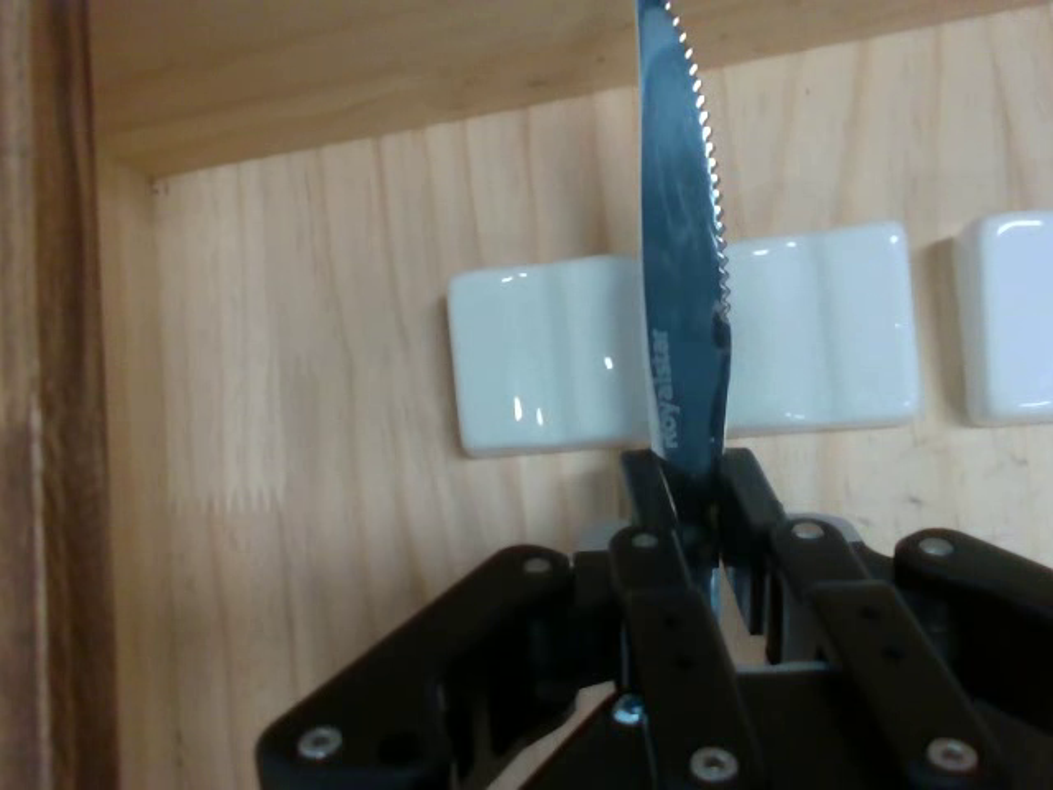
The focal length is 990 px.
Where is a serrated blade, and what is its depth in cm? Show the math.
Location: (685, 272)
Edges: (642, 240), (721, 235)
Span in the image = √((721 − 642)² + (240 − 235)²) = 79 px
Actual span ≈ 1.4 cm
Distance from the camera = focal length × actual span ÷ span in the image = 990 × 1.4 ÷ 79 = 17.5 cm
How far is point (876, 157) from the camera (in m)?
0.234
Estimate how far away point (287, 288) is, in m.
0.260
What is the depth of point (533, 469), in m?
0.240
